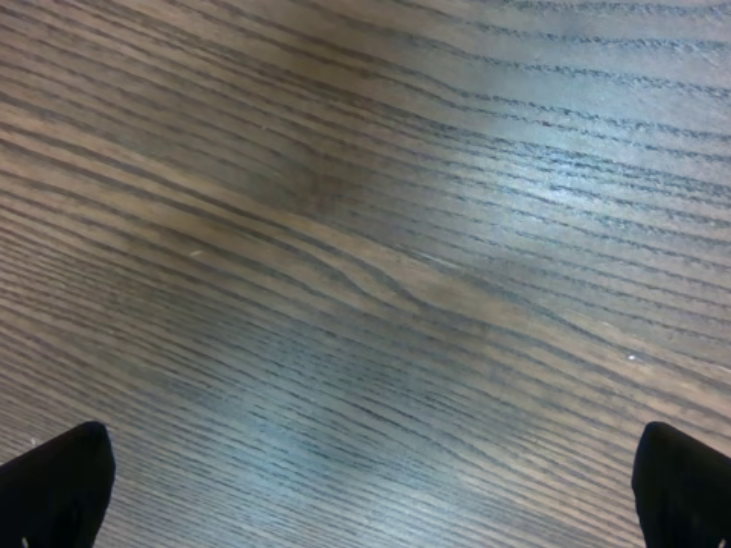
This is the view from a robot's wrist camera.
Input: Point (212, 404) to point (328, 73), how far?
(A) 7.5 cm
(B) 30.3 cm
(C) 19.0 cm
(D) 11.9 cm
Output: D
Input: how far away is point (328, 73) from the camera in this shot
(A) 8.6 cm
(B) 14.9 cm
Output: B
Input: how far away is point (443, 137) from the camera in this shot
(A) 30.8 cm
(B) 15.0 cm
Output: B
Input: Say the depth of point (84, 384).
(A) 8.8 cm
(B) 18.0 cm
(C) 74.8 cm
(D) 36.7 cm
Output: B
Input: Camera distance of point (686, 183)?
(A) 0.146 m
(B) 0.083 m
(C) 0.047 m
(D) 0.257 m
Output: A
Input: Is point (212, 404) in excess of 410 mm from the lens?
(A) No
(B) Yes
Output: A
